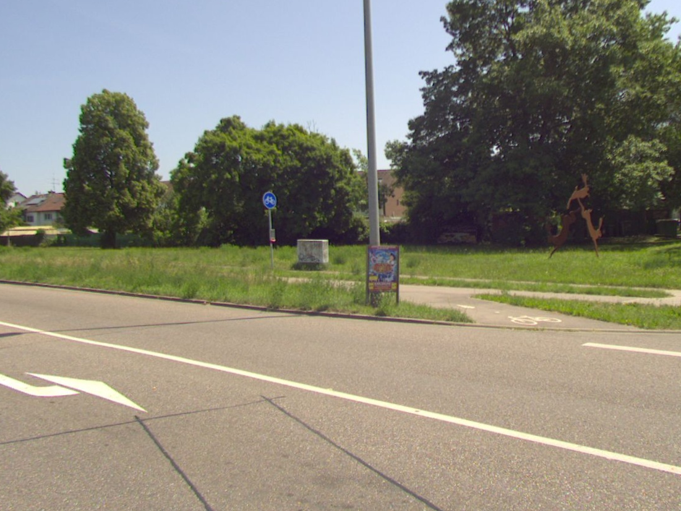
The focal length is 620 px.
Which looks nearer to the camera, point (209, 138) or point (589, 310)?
point (589, 310)

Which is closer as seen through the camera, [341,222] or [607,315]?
[607,315]

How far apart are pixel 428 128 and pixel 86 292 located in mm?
29899

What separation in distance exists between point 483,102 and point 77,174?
125ft

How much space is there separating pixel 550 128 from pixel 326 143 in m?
18.2

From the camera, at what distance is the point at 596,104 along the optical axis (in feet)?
129

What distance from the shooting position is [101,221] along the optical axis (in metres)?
57.7

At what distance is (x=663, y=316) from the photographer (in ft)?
33.2

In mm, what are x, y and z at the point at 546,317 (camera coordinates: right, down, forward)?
(3586, 1040, 10580)

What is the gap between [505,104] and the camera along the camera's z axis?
123 ft

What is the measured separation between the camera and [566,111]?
3810 cm

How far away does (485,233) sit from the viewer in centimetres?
5329

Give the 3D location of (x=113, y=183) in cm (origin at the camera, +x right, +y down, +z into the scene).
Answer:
(-2089, -653, 5833)

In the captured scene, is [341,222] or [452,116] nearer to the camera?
[452,116]

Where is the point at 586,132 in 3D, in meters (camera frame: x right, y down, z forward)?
(15.18, -7.33, 36.78)

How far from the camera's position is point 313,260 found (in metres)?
24.4

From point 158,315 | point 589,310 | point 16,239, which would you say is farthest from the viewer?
point 16,239

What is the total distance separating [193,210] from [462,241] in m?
22.7

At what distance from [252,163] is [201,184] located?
595 cm

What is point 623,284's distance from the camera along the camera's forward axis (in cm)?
1641

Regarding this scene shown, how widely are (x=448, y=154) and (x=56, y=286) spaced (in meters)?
28.1

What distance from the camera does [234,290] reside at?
1527 cm

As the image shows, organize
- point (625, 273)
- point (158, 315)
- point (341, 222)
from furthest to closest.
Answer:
point (341, 222) > point (625, 273) > point (158, 315)
